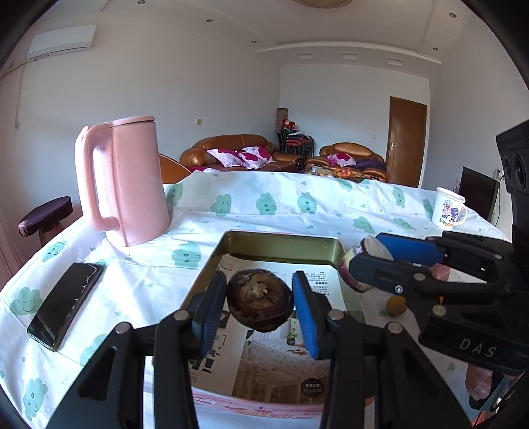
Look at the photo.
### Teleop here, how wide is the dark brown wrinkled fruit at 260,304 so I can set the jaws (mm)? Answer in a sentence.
A grasp on the dark brown wrinkled fruit at 260,304 requires a jaw opening of about 40 millimetres.

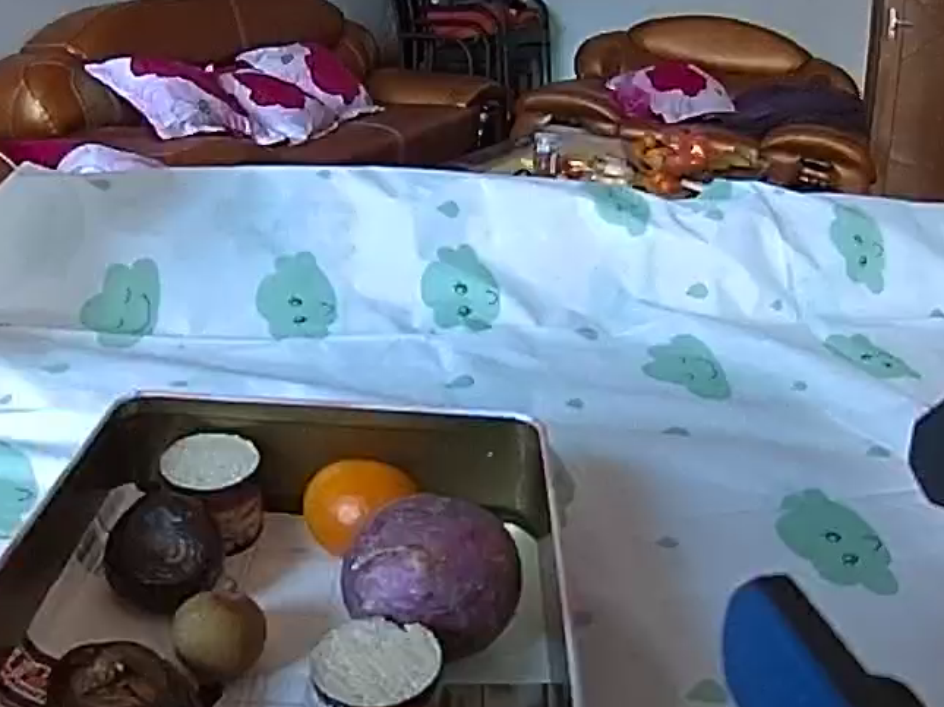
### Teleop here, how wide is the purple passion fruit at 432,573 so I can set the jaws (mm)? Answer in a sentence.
A grasp on the purple passion fruit at 432,573 requires a jaw opening of about 49 millimetres.

